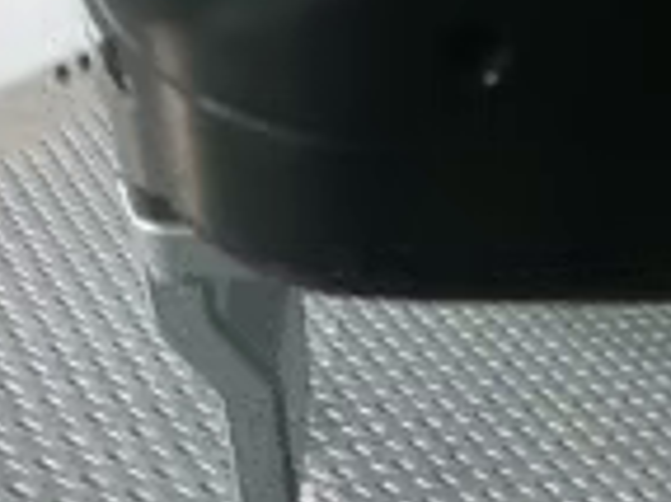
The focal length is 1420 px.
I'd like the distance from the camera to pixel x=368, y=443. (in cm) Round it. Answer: 61 cm
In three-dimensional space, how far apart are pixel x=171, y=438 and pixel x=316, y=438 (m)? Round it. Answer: 0.06 m
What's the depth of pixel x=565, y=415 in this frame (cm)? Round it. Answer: 66 cm
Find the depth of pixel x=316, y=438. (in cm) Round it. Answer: 60 cm
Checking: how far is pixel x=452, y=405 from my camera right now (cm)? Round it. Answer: 65 cm
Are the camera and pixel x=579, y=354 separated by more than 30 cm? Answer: Yes
